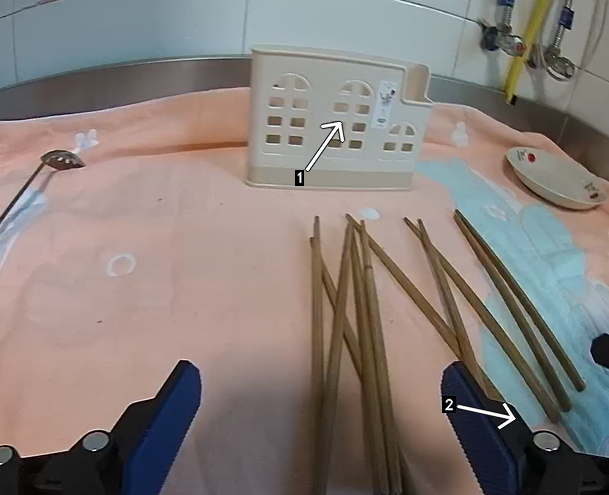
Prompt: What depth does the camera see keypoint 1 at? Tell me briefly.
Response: Maybe 34.4 cm.

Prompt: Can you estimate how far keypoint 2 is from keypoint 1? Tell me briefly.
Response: Roughly 31.7 cm in a straight line.

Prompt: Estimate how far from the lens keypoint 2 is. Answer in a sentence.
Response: That's 7.5 cm.

